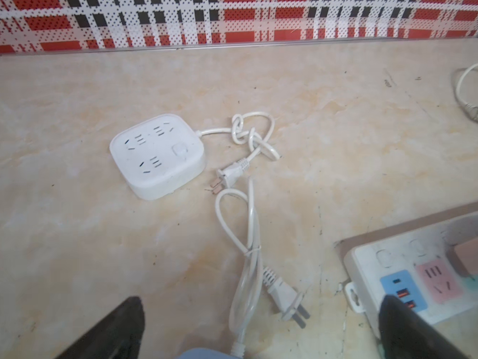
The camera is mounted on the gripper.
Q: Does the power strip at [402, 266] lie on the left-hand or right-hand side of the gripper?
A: right
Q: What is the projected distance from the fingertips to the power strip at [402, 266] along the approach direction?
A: 4.5 in
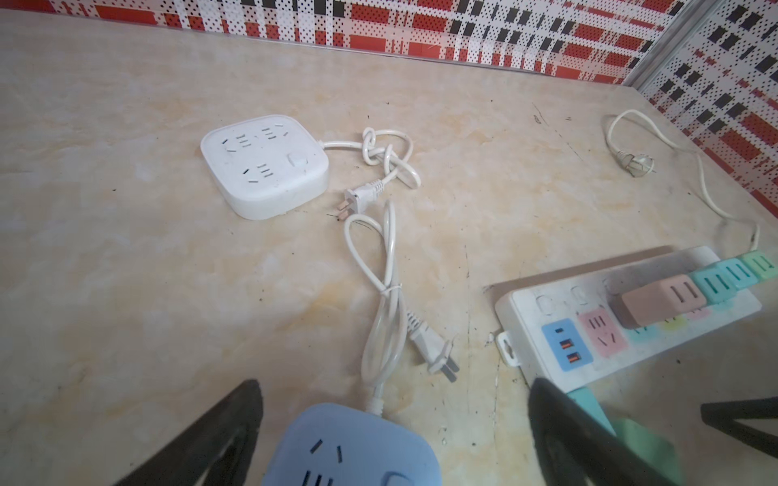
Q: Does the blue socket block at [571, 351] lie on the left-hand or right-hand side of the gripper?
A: right
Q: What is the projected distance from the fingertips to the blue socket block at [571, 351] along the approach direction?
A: 3.8 in
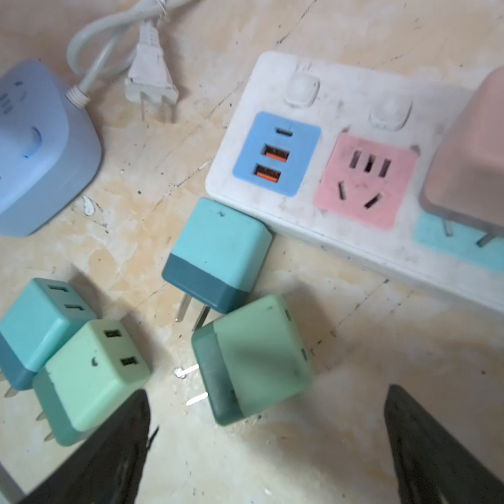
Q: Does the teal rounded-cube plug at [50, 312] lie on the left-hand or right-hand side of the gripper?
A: left
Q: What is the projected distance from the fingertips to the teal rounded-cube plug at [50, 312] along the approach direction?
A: 2.4 in
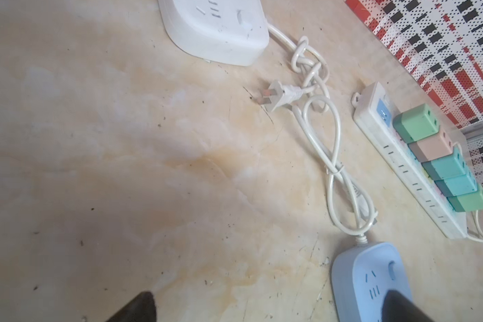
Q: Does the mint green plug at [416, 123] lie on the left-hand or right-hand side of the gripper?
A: right
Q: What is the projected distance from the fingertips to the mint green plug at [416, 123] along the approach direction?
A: 10.5 in
